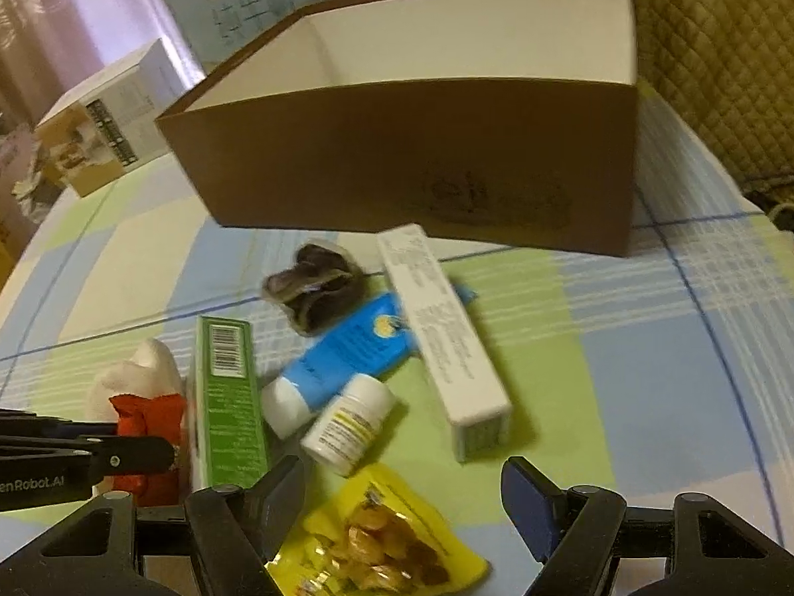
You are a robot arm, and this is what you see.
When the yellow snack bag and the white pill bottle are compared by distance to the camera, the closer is the yellow snack bag.
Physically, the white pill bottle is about 5 cm in length.
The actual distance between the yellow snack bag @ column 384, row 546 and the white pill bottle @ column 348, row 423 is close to 6 cm.
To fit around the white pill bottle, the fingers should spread 3 cm.
